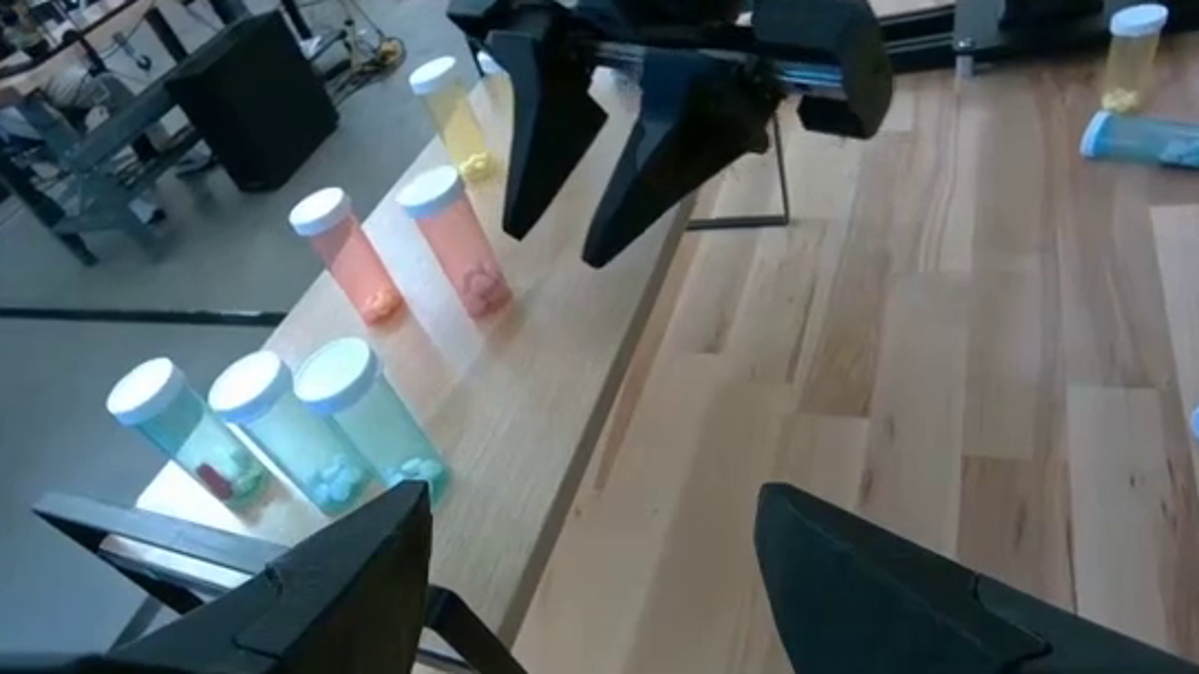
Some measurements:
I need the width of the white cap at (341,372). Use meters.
0.026 meters.
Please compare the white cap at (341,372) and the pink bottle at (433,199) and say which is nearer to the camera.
The white cap.
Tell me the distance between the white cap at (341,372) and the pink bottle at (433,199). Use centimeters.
9.1 centimeters.
